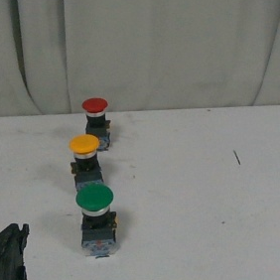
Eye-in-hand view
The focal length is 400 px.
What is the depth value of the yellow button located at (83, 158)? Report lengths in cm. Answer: 48.9
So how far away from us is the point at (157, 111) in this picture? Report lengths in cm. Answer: 71.7
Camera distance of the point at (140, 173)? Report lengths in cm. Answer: 56.3
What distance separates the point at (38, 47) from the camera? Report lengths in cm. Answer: 62.7
